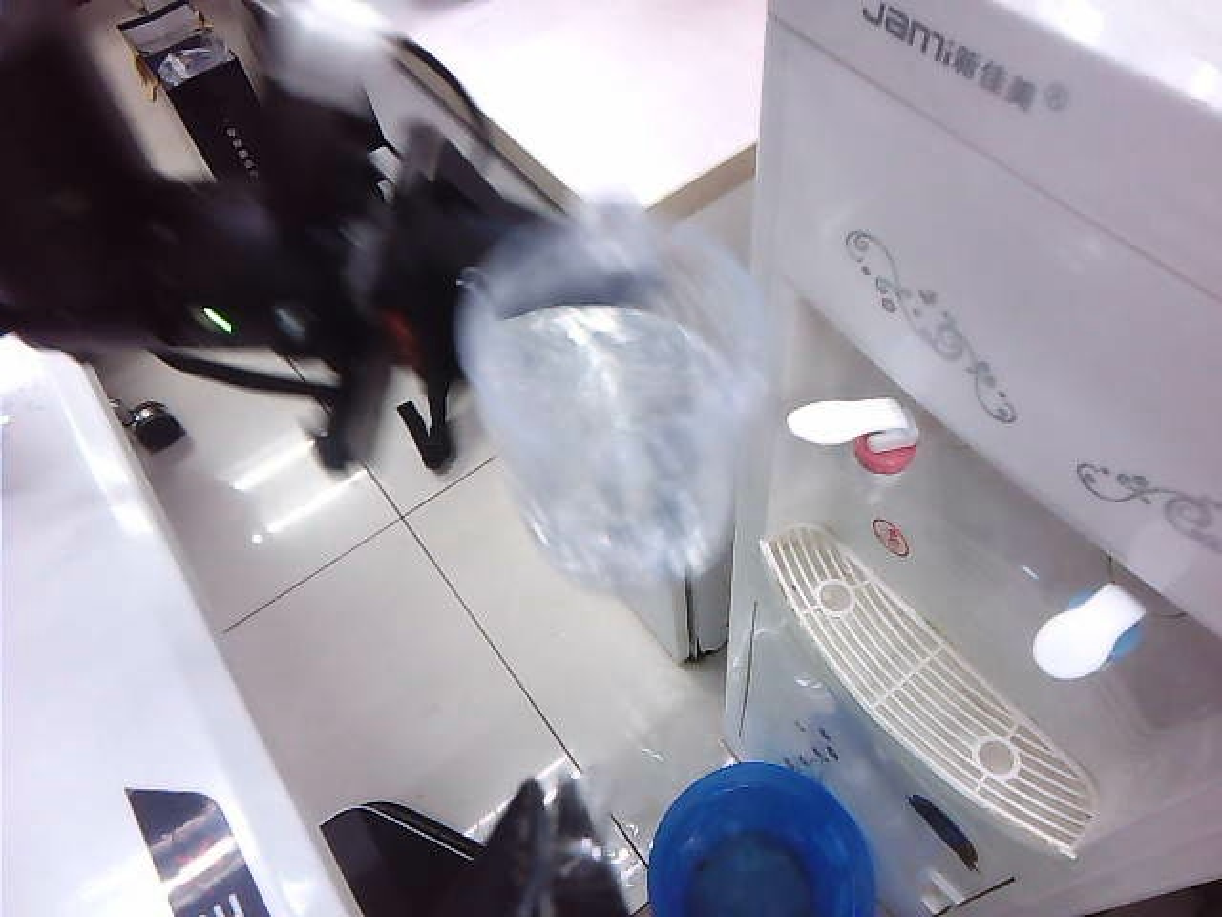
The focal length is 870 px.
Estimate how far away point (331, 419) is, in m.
0.250
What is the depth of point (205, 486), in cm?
139.4
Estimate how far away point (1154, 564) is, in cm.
27.5
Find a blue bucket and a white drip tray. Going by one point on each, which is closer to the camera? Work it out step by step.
Blue bucket: pixel (757, 841), depth ~ 87.2 cm
White drip tray: pixel (909, 679), depth ~ 49.9 cm
Compare the depths: 49.9 < 87.2
Answer: white drip tray
